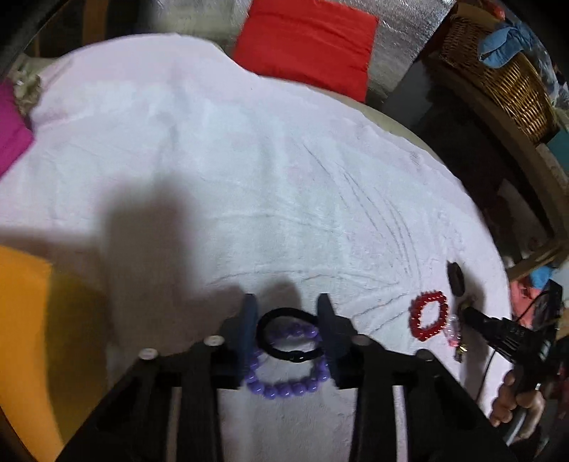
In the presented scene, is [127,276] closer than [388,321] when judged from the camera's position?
Yes

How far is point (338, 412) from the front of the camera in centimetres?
11.8

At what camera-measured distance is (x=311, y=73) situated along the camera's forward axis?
17.35 inches

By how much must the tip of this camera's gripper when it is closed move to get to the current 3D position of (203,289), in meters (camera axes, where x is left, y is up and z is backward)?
(0.053, 0.005, -0.004)

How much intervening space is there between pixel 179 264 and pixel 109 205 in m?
0.092

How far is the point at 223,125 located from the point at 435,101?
978 millimetres

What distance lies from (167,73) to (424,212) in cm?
44.5

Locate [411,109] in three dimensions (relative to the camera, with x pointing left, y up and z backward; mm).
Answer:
(-565, 596, -713)

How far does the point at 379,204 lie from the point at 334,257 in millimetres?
101

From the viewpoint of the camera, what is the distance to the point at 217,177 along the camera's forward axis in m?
0.183

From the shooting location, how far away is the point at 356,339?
0.079m

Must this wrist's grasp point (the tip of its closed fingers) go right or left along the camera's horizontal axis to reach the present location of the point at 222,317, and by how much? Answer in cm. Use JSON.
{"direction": "left", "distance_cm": 3.9}

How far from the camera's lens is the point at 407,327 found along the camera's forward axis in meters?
0.164

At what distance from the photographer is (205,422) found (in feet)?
0.136

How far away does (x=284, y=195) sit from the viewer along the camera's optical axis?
0.632 ft

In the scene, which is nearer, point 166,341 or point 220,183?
point 166,341

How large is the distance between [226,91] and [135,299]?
0.306m

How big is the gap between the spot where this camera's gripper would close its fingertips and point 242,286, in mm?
31

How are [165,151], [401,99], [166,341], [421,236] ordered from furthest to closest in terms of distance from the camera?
[401,99], [421,236], [165,151], [166,341]

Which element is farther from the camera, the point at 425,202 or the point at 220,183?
the point at 425,202

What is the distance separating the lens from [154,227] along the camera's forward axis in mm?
144

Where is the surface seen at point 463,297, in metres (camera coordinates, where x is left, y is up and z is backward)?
(-0.243, -0.072, -0.215)

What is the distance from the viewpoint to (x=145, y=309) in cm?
11.8

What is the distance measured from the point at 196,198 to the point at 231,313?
9.5cm

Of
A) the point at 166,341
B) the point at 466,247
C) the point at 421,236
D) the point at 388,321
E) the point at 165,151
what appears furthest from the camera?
the point at 466,247

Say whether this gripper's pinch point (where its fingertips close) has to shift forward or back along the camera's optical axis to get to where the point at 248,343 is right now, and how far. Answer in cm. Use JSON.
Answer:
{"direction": "back", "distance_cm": 4.3}

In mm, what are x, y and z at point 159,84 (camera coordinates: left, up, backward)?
(192, 246, -227)
